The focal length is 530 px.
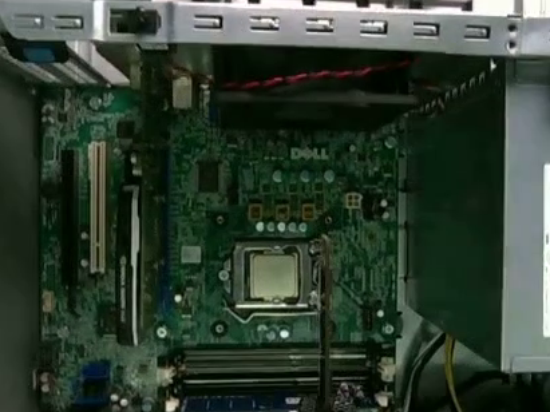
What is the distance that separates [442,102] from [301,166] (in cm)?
10.6

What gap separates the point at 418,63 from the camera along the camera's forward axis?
244 mm

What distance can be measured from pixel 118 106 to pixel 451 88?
8.54 inches

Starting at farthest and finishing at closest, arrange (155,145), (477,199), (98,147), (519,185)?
(98,147) → (155,145) → (477,199) → (519,185)

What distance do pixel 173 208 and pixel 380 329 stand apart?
169 millimetres

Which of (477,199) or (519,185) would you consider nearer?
(519,185)

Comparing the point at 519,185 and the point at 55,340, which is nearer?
the point at 519,185

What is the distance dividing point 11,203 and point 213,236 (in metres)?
0.127

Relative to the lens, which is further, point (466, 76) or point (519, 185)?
point (466, 76)

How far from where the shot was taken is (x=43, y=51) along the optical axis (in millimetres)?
235

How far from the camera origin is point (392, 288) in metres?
0.375

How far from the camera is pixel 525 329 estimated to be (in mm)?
233

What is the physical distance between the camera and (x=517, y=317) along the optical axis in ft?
0.765

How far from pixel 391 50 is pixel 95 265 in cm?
23.4

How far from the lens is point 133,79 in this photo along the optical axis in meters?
0.297

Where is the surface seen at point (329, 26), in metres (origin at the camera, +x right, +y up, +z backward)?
(0.022, 0.072, -0.213)

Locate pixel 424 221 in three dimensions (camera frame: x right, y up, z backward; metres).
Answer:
(0.097, -0.010, -0.341)

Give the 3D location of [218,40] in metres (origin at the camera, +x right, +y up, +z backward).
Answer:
(-0.022, 0.065, -0.210)

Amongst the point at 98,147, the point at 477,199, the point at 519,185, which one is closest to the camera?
the point at 519,185

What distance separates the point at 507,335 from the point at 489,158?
8.2cm

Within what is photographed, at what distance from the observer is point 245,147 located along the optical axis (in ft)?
1.210

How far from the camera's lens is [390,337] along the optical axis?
37.4 centimetres

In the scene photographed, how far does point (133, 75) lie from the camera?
0.973ft
